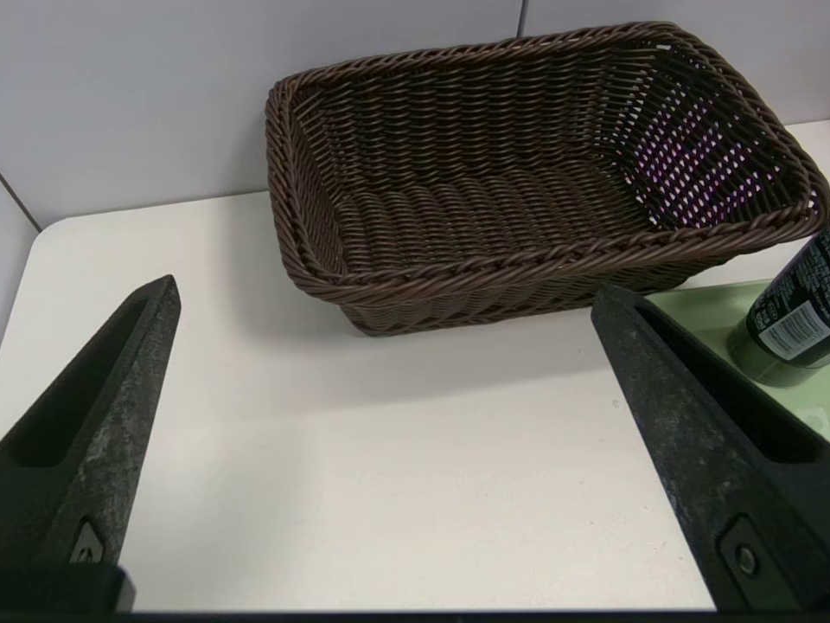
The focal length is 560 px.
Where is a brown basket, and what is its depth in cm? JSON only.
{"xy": [533, 173], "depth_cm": 44.4}
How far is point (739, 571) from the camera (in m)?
0.08
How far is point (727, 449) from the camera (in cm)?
7.8
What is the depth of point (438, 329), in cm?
37.8
